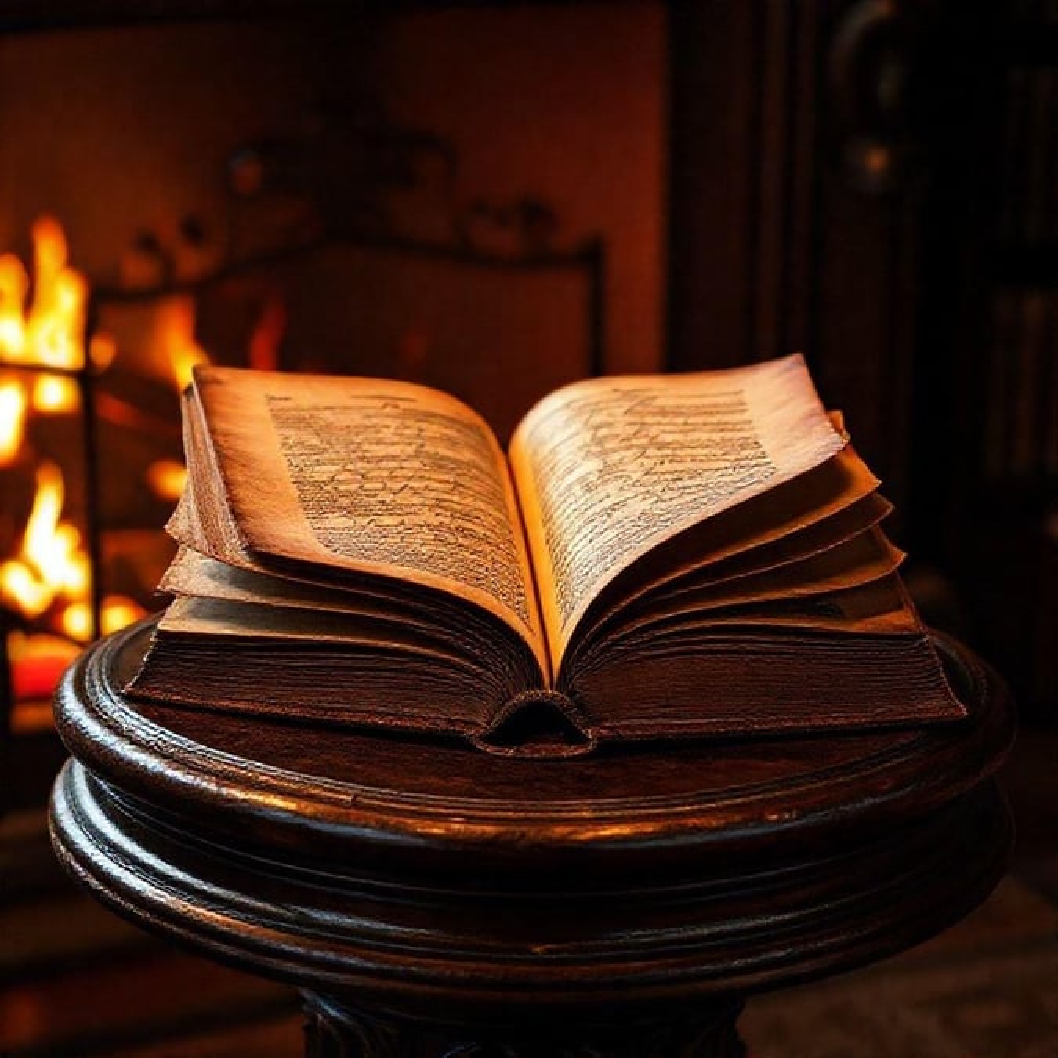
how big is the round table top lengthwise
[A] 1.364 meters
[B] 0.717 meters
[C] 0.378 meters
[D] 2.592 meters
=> [C] 0.378 meters
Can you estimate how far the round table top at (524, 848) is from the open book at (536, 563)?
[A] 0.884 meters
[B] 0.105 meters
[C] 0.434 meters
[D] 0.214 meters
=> [D] 0.214 meters
